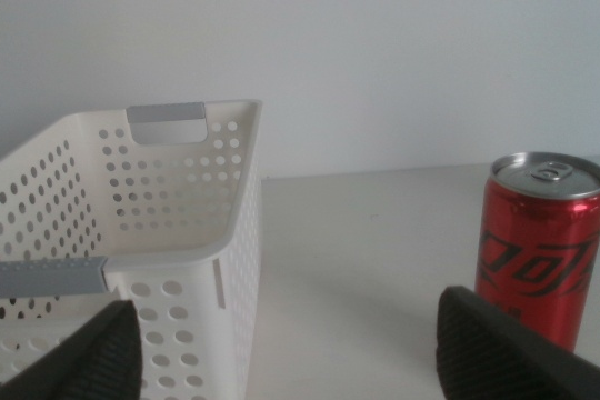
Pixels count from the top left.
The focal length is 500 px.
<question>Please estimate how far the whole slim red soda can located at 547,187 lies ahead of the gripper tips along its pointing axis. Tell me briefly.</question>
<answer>0.119 m more.</answer>
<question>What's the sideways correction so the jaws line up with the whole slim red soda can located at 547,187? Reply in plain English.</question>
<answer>0.121 m to the right to line up with the whole slim red soda can located at 547,187.</answer>
